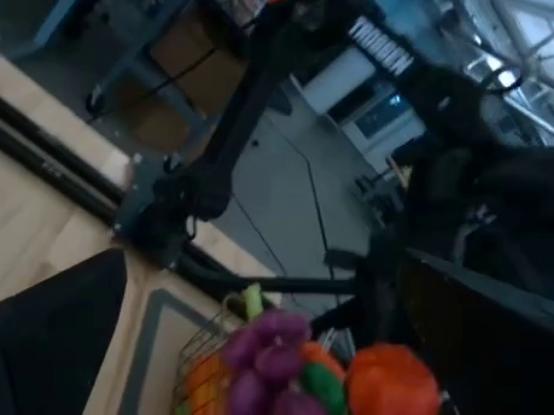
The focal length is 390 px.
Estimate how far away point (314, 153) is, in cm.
530.5
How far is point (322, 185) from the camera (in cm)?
502.3
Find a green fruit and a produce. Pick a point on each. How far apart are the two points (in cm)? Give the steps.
Green fruit: at (320, 384), depth ≈ 42.6 cm
Produce: at (277, 361), depth ≈ 38.3 cm
Offset in the image plane ≈ 6.8 cm
Depth offset = 42.6 − 38.3 = 4.3 cm
Total distance = √(offset in the image plane² + depth offset²) = √(6.8² + 4.3²) = 8.0 cm
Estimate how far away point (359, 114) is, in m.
5.495
